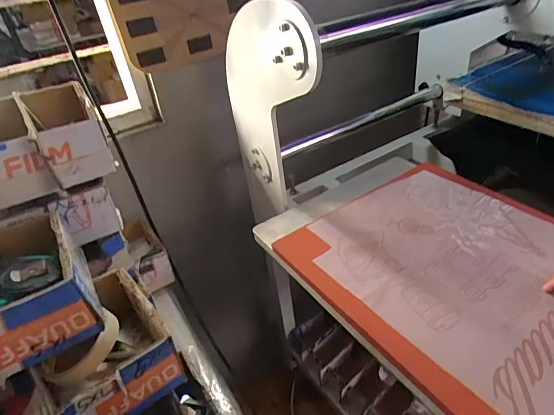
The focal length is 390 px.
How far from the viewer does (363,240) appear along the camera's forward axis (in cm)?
66.1

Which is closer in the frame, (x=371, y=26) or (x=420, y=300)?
(x=420, y=300)

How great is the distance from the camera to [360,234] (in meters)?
0.674

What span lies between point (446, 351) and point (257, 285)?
0.867 metres

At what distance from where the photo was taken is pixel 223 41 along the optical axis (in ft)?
2.807

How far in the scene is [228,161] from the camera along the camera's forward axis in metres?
1.008

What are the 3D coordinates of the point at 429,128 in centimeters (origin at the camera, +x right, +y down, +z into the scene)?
(47.8, -25.0, 120.6)

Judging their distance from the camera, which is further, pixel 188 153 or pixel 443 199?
pixel 188 153

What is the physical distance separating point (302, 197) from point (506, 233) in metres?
0.484

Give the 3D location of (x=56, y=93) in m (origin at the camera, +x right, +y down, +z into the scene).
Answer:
(-0.319, -0.166, 0.597)

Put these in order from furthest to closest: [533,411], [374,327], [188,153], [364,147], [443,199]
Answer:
[364,147]
[188,153]
[443,199]
[374,327]
[533,411]

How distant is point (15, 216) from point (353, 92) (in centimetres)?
84.5

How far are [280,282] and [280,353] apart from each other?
42.8 centimetres

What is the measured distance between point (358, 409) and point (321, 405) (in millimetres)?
266

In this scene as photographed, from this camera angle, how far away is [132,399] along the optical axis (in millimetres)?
416

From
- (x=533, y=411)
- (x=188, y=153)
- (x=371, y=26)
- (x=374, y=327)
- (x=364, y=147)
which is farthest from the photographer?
(x=364, y=147)

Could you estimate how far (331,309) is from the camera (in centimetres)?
56.8

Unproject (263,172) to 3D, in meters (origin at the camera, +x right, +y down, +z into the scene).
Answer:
(-0.028, -0.075, 0.846)

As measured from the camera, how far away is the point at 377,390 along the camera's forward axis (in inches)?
41.65

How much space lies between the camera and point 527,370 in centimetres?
43.8

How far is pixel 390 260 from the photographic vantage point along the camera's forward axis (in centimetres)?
60.8

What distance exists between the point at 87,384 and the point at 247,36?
21.11 inches

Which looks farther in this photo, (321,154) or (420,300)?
(321,154)
